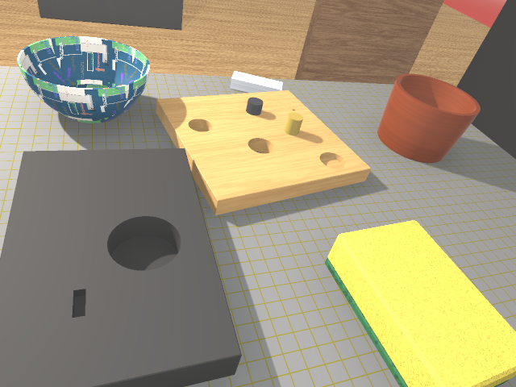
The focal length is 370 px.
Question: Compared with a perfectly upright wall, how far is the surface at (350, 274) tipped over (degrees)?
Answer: 0

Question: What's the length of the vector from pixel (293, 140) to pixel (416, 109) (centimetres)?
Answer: 13

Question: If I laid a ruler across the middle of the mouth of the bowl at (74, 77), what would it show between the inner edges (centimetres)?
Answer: 11

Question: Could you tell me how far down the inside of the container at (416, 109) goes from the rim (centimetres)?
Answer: 6

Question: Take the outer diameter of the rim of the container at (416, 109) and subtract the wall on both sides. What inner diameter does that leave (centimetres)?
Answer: 8

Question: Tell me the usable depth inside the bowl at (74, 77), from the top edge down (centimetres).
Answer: 4

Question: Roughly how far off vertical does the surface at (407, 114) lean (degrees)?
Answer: 4

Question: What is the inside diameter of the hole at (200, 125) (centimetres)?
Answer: 2

